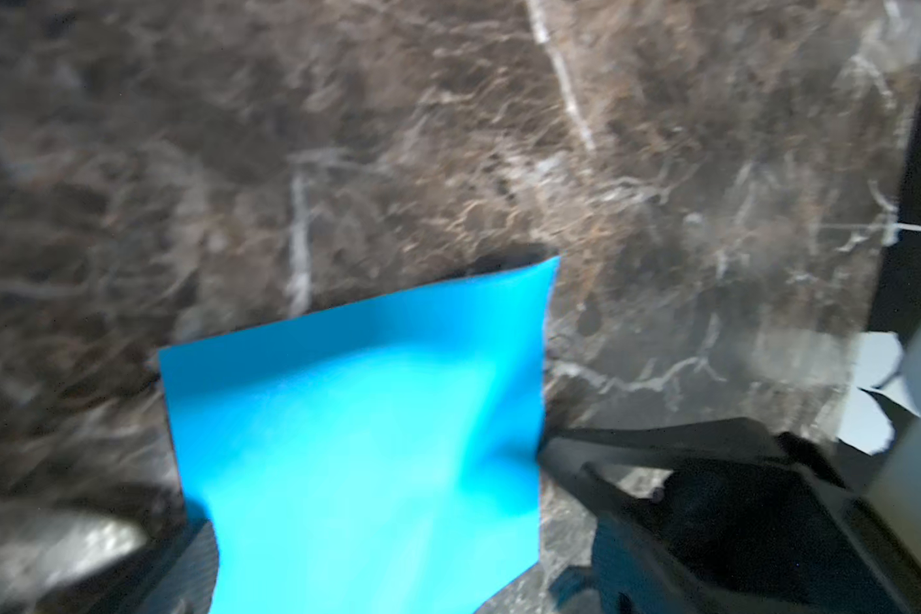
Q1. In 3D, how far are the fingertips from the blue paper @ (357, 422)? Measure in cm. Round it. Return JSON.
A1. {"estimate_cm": 3}

